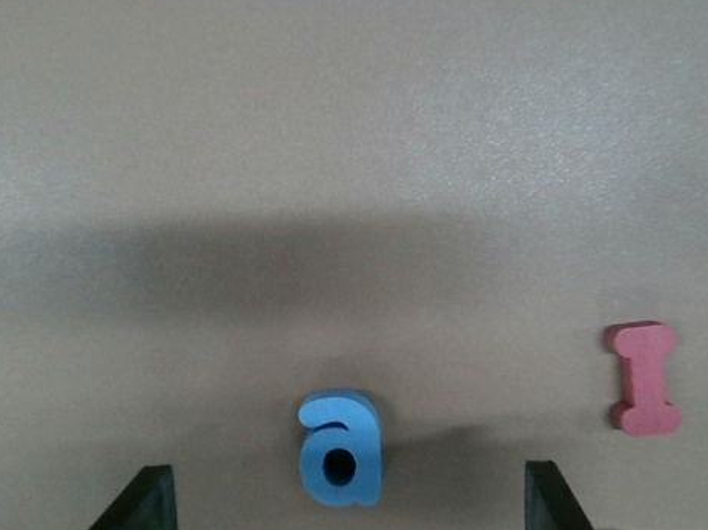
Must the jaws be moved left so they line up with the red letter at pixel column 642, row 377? Nope
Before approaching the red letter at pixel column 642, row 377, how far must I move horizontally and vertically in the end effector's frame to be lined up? Right by 8.3 cm, up by 2.4 cm
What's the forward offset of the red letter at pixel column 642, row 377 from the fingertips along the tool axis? 0.9 cm
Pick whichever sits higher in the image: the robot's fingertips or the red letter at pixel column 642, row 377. The red letter at pixel column 642, row 377
